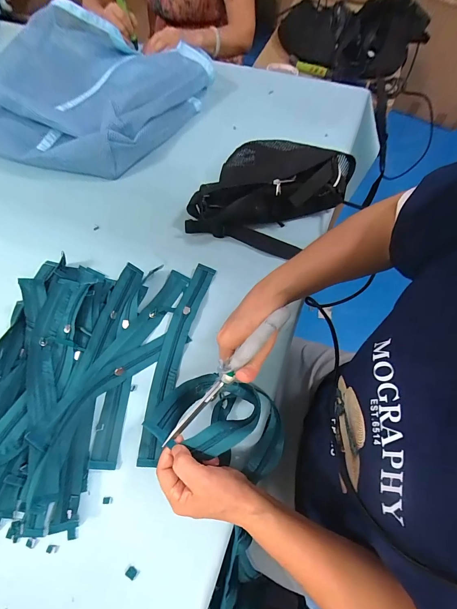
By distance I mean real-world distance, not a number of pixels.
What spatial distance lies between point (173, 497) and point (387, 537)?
0.183 m

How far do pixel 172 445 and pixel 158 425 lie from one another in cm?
2.6

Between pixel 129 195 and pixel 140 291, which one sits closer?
pixel 140 291

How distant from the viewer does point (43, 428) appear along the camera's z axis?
12.49 inches

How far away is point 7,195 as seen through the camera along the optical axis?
560 mm

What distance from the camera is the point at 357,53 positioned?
997 mm

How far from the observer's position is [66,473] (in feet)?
1.022

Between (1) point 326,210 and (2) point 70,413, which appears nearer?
(2) point 70,413

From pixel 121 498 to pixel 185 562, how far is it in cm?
10.4

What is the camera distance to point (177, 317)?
451mm

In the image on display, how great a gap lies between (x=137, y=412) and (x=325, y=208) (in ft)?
1.606

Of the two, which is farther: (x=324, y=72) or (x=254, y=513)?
(x=324, y=72)

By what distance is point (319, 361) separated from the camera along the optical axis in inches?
21.62

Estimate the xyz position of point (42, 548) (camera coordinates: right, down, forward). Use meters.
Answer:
(-0.212, 0.278, 0.272)

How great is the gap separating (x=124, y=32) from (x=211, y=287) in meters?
0.742

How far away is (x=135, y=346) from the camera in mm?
415

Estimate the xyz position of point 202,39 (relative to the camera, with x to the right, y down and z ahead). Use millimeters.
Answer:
(-80, -709, 921)

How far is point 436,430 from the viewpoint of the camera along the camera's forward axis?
200 mm

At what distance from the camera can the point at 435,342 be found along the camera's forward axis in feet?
0.738

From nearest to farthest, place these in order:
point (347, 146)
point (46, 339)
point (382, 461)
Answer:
1. point (382, 461)
2. point (46, 339)
3. point (347, 146)

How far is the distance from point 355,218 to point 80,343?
0.390 metres

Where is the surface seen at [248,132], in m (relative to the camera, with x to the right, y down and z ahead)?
(0.046, -0.447, 0.874)

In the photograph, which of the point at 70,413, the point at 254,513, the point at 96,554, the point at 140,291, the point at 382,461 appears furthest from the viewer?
the point at 140,291
